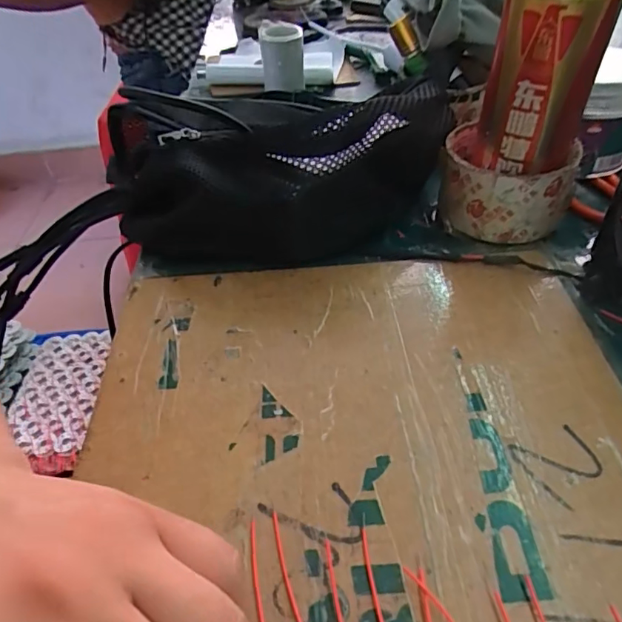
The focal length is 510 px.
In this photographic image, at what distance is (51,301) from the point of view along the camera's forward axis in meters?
1.275

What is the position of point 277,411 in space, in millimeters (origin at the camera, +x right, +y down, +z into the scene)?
(-16, 49, 248)

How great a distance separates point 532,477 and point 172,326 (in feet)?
0.653

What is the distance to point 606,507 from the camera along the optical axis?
206 mm

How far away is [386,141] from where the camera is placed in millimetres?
355

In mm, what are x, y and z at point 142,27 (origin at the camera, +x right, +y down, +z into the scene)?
(-315, -531, 952)

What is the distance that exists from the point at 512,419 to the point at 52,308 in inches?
50.33

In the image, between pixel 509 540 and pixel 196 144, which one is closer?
pixel 509 540

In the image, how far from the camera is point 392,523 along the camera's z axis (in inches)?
8.16

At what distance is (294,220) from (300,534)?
0.583 feet

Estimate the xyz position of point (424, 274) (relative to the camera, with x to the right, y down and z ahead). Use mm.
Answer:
(69, -22, 310)

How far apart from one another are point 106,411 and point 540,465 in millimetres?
205

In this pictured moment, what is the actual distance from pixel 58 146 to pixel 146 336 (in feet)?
5.817

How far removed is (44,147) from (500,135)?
1.890m

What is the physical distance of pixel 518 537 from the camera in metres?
0.200

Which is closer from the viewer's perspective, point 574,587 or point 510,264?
point 574,587

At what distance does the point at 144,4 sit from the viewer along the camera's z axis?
92.7cm

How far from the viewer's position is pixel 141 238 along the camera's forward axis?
13.81 inches

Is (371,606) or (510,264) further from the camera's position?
(510,264)

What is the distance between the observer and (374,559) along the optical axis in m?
0.198

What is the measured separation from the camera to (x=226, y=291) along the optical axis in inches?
12.36

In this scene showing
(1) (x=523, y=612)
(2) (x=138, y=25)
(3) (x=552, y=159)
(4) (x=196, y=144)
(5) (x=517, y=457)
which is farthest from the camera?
(2) (x=138, y=25)

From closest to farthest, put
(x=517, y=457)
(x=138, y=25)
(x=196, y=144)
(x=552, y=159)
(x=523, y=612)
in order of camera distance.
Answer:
(x=523, y=612)
(x=517, y=457)
(x=552, y=159)
(x=196, y=144)
(x=138, y=25)
